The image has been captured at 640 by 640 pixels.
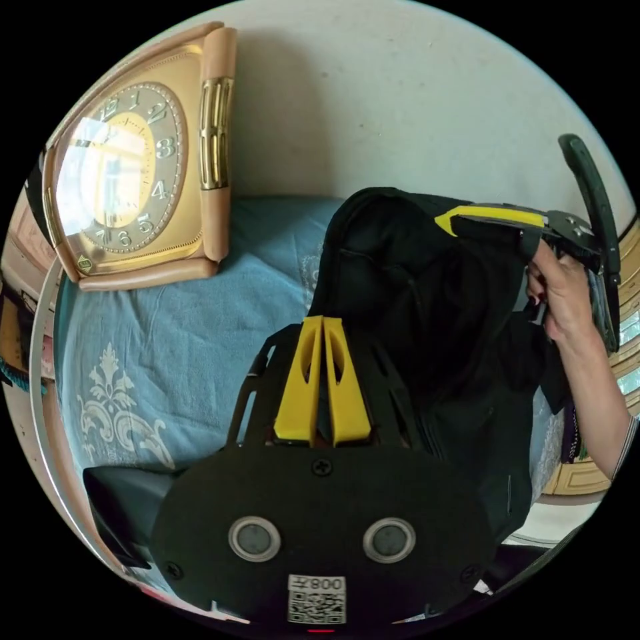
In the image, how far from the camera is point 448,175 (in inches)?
12.21

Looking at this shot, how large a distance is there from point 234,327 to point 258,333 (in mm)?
39

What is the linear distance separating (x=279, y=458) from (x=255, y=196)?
50.1 cm

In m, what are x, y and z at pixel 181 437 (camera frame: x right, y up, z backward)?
(-0.205, -0.163, -0.199)

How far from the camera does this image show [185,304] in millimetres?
264

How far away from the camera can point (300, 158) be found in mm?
297

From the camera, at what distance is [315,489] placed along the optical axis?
0.134 ft

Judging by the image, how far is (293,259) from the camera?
0.322 m

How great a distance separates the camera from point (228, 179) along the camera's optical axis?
0.160 meters

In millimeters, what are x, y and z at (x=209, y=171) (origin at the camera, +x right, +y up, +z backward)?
(-121, 164, -138)

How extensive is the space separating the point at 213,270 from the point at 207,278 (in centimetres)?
2.8

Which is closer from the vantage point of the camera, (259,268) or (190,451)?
(190,451)

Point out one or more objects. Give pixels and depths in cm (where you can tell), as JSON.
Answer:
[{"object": "large peach-framed clock", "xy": [137, 180]}, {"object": "metal bed rail", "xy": [35, 373]}, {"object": "pale wall", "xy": [400, 101]}, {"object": "blue bedspread", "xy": [173, 347], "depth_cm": 24.0}, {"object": "black jacket", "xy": [427, 313]}]

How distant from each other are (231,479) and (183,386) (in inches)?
10.22

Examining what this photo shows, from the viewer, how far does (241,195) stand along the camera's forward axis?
1.193 feet

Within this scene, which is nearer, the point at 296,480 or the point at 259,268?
the point at 296,480

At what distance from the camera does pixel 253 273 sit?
30.0cm

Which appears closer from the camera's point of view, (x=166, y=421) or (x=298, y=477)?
(x=298, y=477)
